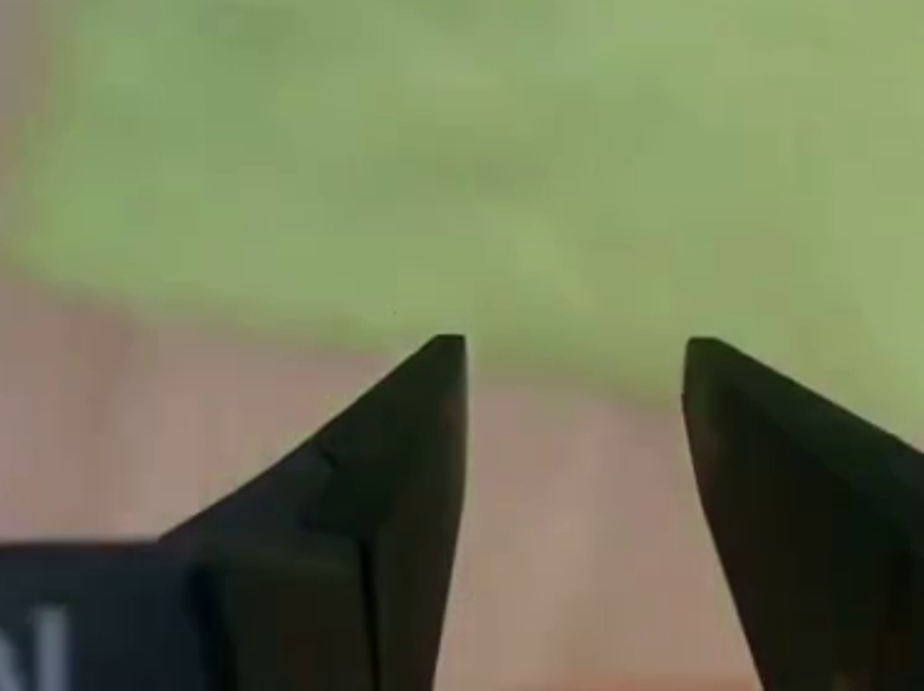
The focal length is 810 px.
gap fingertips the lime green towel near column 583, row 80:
66 mm
